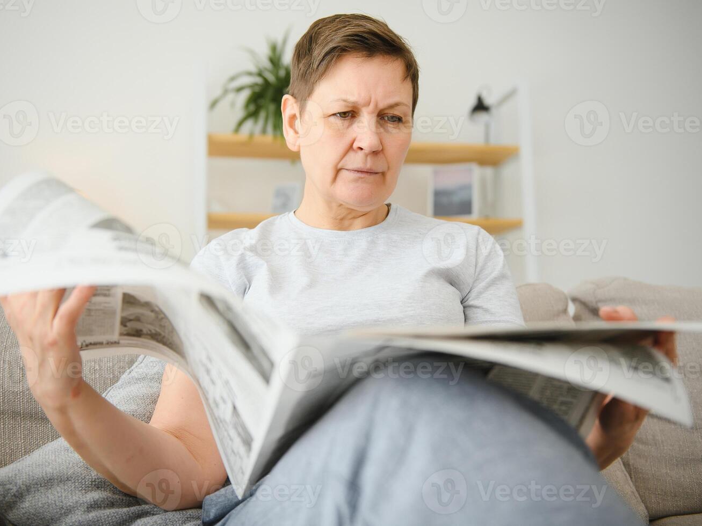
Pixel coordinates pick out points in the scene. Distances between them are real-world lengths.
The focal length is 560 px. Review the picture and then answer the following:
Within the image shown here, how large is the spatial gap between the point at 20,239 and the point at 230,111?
7.28ft

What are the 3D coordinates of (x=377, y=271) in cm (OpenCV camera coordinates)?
(4, 1, 92)

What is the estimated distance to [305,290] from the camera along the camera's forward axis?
87 cm

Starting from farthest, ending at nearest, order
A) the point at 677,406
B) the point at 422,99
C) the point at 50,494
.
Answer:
1. the point at 422,99
2. the point at 50,494
3. the point at 677,406

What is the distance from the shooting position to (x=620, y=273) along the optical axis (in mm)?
2961

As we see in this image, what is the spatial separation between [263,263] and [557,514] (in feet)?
1.95

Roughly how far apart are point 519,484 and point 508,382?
0.10 m

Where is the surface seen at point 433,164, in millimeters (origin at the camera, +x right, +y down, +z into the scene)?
(406, -489, 2798)

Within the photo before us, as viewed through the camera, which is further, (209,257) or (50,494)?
(209,257)

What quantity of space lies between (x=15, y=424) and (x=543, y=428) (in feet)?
2.87

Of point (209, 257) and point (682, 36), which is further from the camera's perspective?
point (682, 36)

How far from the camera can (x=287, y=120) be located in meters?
1.09

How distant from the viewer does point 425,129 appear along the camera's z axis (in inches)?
111

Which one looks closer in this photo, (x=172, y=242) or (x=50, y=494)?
(x=50, y=494)

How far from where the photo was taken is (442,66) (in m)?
2.83

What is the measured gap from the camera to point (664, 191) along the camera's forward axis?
303cm

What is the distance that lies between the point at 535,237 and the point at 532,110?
77cm

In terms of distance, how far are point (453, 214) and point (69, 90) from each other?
5.88ft

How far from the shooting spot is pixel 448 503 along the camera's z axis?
44 cm

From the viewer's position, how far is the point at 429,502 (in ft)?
1.46

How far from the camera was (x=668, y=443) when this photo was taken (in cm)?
117

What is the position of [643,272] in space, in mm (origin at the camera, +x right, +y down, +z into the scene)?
(1524, 52, 2969)

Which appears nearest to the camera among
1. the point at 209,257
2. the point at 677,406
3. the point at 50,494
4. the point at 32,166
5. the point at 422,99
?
the point at 677,406
